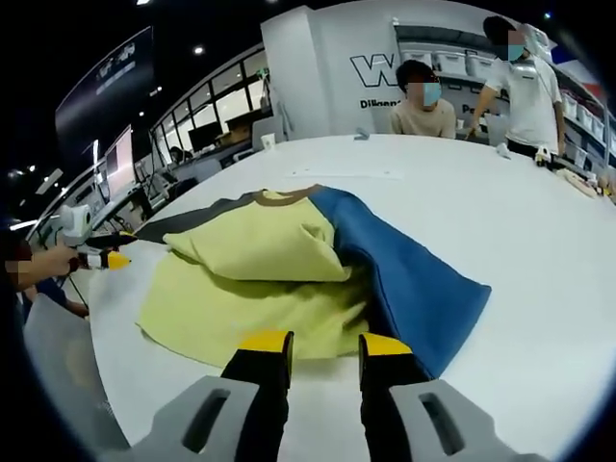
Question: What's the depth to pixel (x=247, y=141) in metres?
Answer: 2.2 m

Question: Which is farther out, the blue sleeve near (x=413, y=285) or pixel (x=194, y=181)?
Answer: pixel (x=194, y=181)

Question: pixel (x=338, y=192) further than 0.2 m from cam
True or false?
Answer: true

